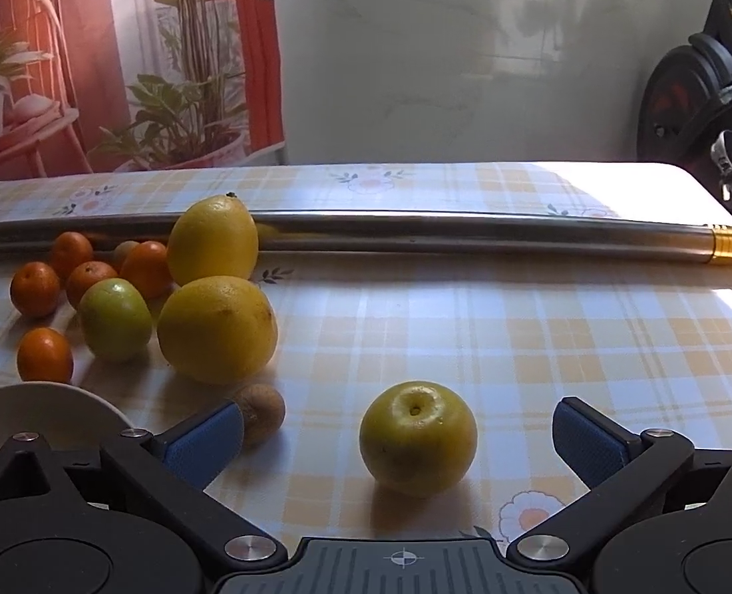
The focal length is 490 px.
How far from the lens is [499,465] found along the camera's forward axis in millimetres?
207

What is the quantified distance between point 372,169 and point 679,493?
1.321ft

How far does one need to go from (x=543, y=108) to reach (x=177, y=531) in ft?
4.756

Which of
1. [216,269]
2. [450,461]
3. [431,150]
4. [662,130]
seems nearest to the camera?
[450,461]

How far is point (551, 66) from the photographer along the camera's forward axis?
1.203 meters

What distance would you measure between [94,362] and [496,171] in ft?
1.190

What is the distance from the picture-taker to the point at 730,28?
69.6 centimetres

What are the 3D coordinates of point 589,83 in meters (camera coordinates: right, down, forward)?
(0.626, -0.607, 1.212)

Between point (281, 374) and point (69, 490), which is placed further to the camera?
point (281, 374)

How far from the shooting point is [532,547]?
57 mm

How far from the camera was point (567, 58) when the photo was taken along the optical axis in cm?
117.9

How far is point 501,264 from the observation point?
1.039 ft

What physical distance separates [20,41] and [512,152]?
51.50 inches

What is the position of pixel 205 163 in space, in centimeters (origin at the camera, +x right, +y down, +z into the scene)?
(-37.7, -30.8, 108.6)

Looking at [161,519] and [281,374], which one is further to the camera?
[281,374]

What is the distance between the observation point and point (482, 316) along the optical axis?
28.2cm

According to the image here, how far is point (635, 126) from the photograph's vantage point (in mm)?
1256

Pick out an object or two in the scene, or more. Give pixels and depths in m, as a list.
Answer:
- long metal pole [488,227]: 0.309 m
- yellow-green round fruit [419,437]: 0.178 m
- exercise bike [714,101]: 0.763 m
